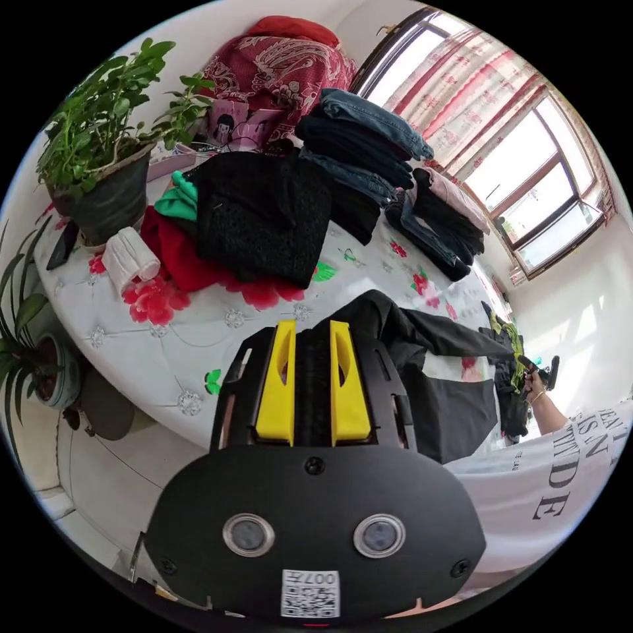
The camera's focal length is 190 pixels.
Along the viewing direction, how far away is the point at [169, 393]? Tell me briefly.
=> Roughly 20.6 centimetres.
How far is the point at [310, 323] from where the picture was taken? Answer in a sentence.
=> It's roughly 36.0 centimetres from the lens.
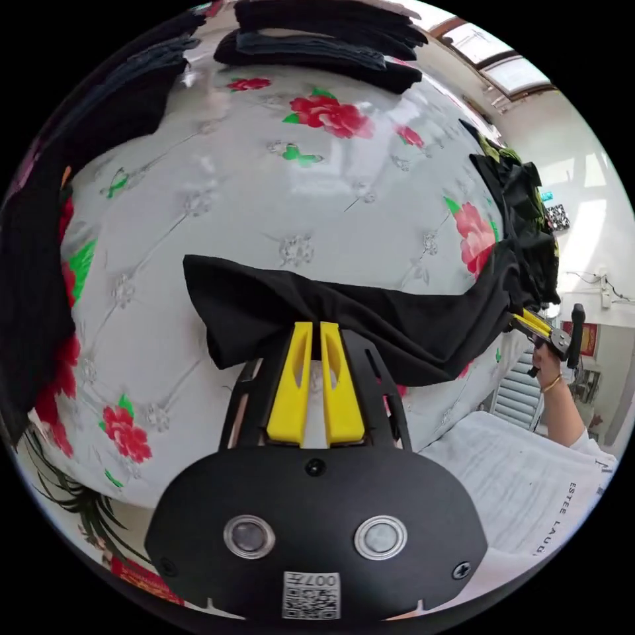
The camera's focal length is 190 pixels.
Along the viewing direction, how far away is the point at [459, 405]? Tell me briefly.
=> Roughly 30.5 centimetres.
How far is the point at [431, 395] from where the picture was taken? Answer in a sentence.
=> It's roughly 27.2 centimetres from the lens.
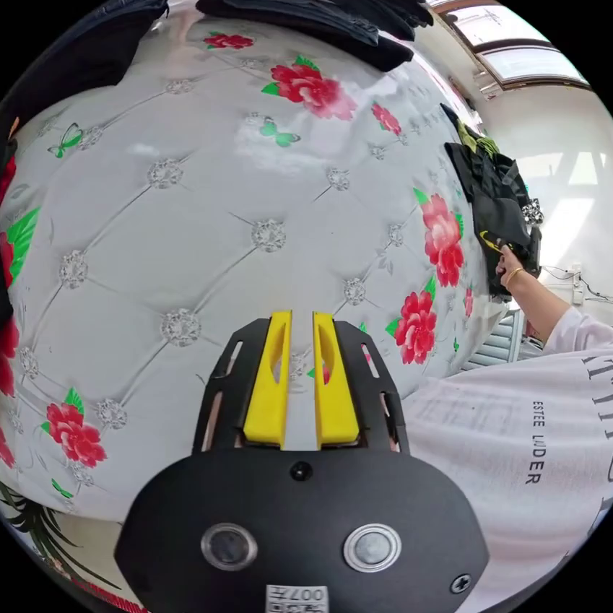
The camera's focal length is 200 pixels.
Along the viewing direction, how far away is the point at [307, 310]? Tell me briefly.
=> Roughly 25.1 centimetres.
How far is the point at [312, 456] from where the picture was taken? Answer in a sentence.
=> It's roughly 4.9 centimetres from the lens.
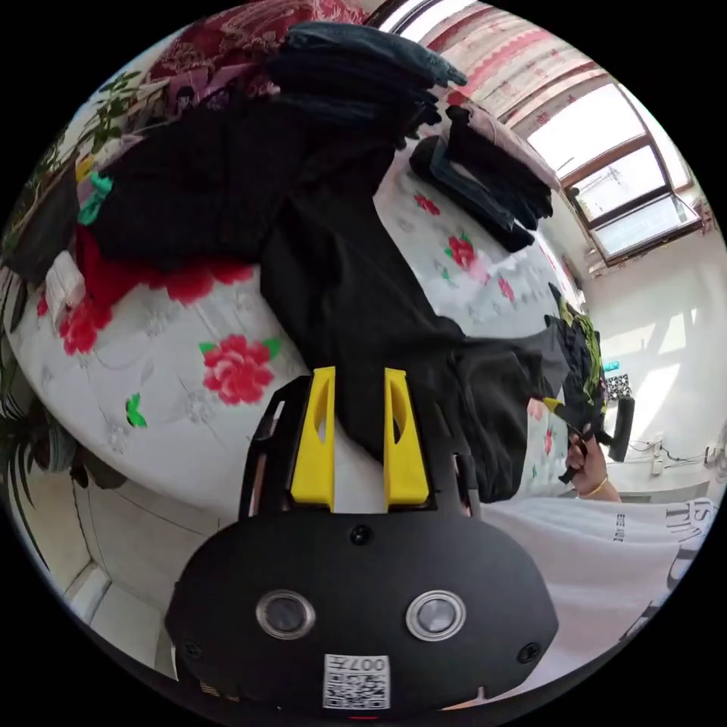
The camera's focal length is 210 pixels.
Along the viewing direction, how far away is the point at [269, 505]? Tell me briefly.
=> Roughly 5.5 centimetres.
How far is the point at [304, 472] from where the picture was taken? Answer in a sentence.
=> It's roughly 6.7 centimetres from the lens.
